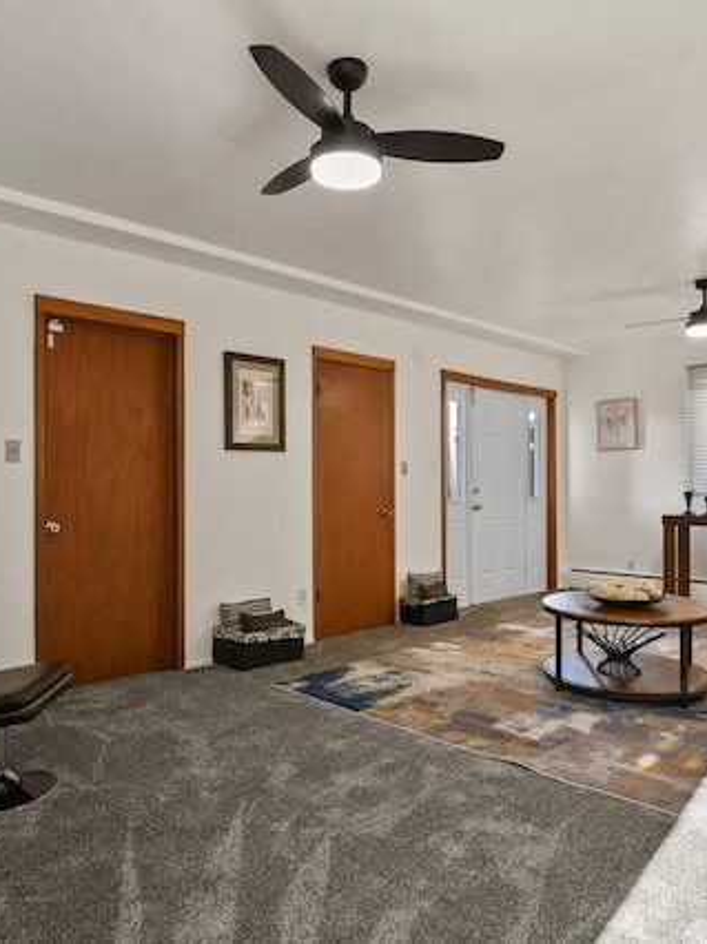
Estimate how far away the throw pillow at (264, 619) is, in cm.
441.4
